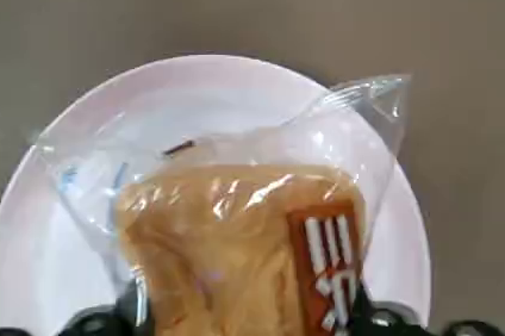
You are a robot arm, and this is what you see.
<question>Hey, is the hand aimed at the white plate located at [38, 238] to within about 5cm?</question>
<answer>no</answer>
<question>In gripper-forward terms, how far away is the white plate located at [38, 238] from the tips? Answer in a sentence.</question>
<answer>The fingertips would draw level with the white plate located at [38, 238] after a forward move of 4.8cm.</answer>
